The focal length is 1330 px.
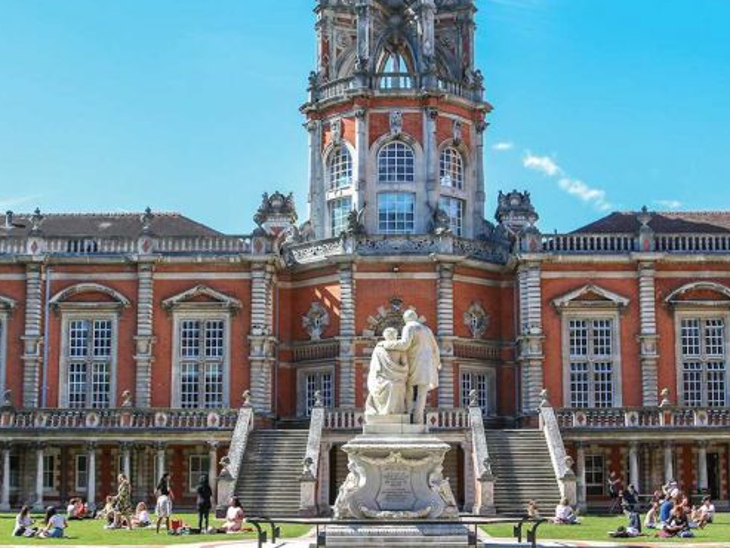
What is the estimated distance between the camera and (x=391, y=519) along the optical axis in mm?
28906

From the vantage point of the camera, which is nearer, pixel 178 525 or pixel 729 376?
pixel 178 525

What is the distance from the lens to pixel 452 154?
5546cm

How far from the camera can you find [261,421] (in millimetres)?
50740

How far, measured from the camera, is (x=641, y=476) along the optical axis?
49674 millimetres

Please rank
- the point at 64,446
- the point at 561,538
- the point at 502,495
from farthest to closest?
the point at 64,446 > the point at 502,495 > the point at 561,538

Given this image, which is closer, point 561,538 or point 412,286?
point 561,538

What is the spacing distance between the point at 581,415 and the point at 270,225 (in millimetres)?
18959

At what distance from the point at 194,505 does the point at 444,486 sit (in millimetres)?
21154

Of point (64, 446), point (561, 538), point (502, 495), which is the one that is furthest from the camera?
point (64, 446)

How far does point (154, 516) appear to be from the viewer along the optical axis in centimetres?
4219

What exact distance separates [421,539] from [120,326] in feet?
88.1

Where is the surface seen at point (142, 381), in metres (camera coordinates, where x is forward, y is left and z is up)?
(51.91, 8.68, -4.20)

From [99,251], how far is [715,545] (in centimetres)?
3028

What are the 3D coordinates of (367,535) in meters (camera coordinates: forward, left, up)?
(28.18, -0.06, -5.57)

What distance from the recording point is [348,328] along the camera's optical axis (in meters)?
50.8

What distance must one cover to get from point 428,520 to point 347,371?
22.4 m

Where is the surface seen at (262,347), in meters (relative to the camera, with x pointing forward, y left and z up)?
(51.58, 3.97, -2.85)

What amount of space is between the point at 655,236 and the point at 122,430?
2192 centimetres

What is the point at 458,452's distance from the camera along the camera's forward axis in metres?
46.6

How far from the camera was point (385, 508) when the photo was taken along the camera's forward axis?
29.5 m

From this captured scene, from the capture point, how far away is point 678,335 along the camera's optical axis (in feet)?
170

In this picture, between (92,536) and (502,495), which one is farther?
(502,495)
